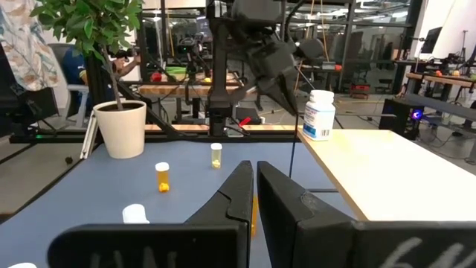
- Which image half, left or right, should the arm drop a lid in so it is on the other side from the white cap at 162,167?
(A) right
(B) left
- (A)
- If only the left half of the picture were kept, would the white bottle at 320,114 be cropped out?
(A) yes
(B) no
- (A)
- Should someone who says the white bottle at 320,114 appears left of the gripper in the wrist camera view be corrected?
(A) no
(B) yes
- (B)
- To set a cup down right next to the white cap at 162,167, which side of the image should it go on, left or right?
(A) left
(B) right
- (A)
